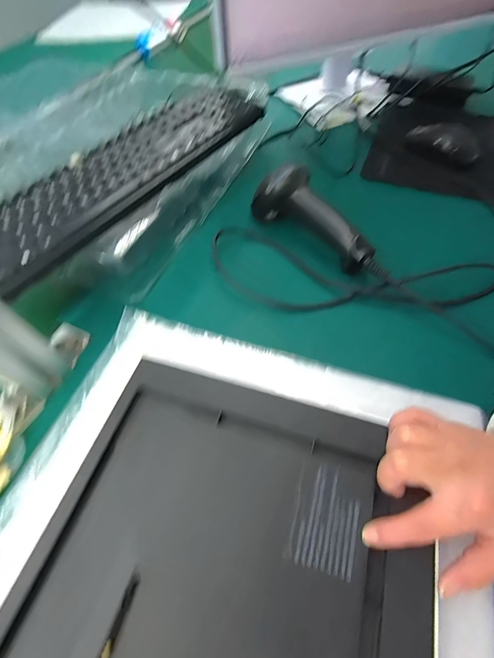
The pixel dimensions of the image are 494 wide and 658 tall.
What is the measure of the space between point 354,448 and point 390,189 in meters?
0.393

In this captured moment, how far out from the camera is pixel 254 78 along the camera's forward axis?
501 mm

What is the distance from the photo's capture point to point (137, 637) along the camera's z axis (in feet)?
0.655

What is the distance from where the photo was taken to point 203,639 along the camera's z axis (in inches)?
7.91

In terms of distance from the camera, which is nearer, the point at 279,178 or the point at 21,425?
the point at 21,425

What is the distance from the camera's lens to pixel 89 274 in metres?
0.378

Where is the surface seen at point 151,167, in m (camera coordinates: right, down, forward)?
(-0.106, -0.183, 0.362)

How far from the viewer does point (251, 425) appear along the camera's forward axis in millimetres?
252

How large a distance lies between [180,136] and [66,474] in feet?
1.247

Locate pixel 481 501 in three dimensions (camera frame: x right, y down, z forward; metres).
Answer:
(0.135, 0.099, 0.183)

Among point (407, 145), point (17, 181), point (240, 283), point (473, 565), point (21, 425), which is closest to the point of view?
point (473, 565)

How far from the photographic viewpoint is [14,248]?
310 mm

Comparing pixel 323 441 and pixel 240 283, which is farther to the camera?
pixel 240 283

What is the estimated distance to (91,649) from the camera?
0.196 meters

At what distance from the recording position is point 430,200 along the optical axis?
444 millimetres

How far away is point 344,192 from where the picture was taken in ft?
1.594

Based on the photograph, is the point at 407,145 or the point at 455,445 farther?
the point at 407,145

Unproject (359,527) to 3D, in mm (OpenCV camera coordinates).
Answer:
(73, 128, 210)

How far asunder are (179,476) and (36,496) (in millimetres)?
102

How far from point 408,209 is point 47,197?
0.464m

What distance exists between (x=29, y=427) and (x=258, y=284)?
254 mm

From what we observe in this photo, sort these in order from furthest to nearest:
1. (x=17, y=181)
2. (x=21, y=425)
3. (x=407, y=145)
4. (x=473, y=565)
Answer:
(x=407, y=145) > (x=17, y=181) > (x=21, y=425) > (x=473, y=565)

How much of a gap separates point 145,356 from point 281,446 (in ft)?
0.469
